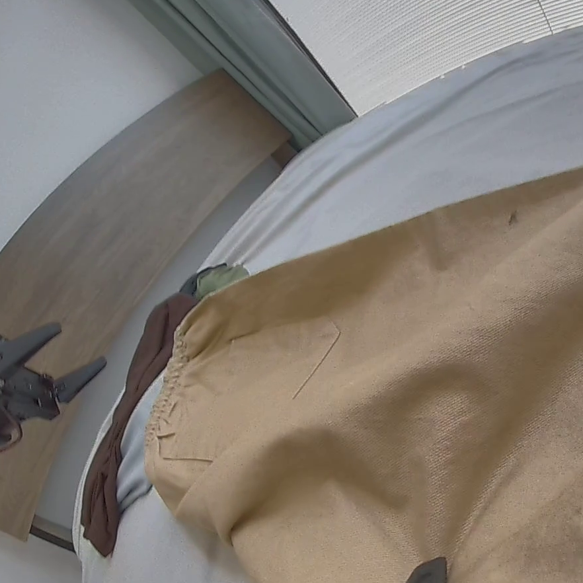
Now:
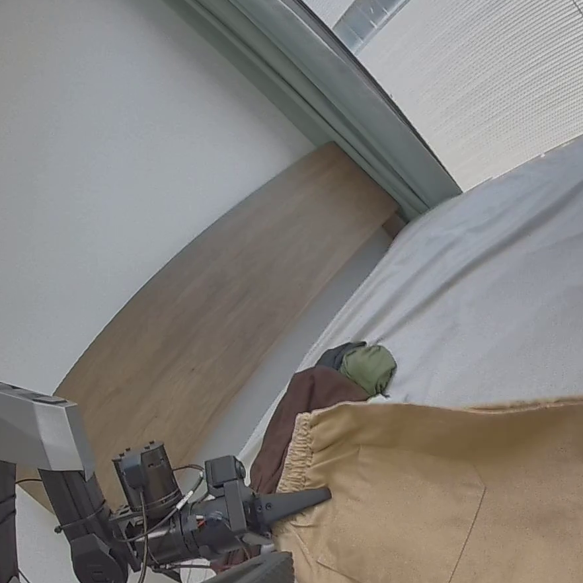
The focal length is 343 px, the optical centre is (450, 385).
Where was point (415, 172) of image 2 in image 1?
[307, 97]
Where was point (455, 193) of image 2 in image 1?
[350, 119]
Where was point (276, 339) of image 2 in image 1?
[151, 280]
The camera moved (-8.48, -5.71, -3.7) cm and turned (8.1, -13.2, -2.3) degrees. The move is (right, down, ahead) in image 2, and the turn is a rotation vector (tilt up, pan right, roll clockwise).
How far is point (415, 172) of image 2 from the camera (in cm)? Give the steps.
In image 1: (307, 97)
Lens distortion: too large to triangulate
Depth ≈ 115.2 cm
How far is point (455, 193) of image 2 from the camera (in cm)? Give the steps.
In image 1: (350, 119)
Lens distortion: too large to triangulate
Depth ≈ 120.0 cm
